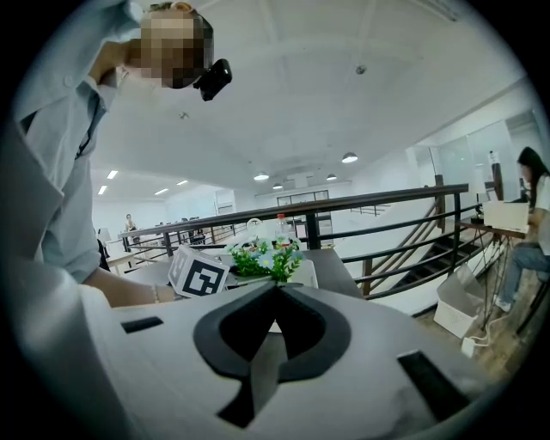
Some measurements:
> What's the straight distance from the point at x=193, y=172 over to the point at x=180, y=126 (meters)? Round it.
1.3
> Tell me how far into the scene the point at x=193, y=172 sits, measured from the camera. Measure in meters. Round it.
3.2
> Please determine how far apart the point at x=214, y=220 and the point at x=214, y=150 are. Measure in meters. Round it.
4.0
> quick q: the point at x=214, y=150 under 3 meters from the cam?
no
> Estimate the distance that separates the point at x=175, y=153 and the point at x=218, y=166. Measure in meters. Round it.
1.7
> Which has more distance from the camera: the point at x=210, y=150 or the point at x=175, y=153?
point at x=210, y=150
